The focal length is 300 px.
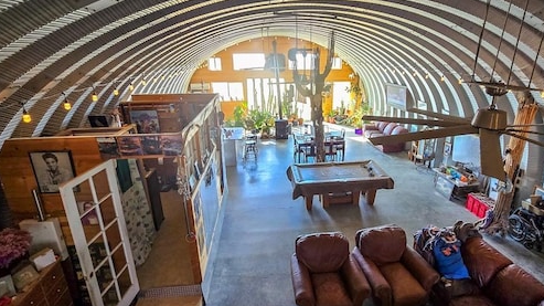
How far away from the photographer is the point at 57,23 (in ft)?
10.0

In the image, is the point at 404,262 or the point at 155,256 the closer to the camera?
the point at 404,262

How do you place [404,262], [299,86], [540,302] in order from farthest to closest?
[299,86] → [404,262] → [540,302]

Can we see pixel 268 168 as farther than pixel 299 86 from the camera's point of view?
Yes

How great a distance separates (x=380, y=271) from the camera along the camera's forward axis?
4.48 meters

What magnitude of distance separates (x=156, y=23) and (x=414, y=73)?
334 inches

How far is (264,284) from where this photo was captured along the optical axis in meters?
5.18

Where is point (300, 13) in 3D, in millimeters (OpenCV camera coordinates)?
(795, -3722, 7892)

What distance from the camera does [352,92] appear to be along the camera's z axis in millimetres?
18100

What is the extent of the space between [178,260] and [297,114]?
533 inches

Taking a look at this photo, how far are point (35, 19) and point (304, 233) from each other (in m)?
5.49

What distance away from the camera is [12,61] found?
311cm

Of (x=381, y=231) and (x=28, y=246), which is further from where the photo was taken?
(x=381, y=231)

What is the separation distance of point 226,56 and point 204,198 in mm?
13647

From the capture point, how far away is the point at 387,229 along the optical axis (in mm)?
4684

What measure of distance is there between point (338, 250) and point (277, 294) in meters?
1.29

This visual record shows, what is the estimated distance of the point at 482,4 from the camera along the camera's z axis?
416cm

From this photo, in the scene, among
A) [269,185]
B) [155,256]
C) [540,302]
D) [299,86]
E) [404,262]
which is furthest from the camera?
[269,185]

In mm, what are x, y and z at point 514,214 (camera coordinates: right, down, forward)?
(5066, 1289, 5822)

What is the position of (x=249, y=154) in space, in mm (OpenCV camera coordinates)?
(-785, 28, 11685)

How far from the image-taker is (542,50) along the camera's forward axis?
4238 mm

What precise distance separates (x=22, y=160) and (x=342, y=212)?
5.97 meters

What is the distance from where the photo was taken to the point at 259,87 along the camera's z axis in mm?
18302
